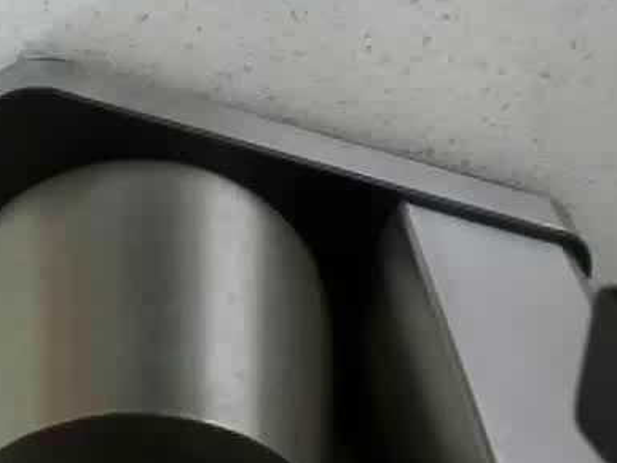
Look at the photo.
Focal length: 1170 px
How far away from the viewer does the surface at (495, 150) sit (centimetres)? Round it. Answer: ~52 cm
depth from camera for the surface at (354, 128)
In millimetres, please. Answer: ~503 mm
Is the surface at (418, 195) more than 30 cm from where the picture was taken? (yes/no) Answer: yes
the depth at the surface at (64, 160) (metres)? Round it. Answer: ~0.44 m
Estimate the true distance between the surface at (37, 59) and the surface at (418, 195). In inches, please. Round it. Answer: ~6 in
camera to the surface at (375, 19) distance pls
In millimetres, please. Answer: ~477 mm
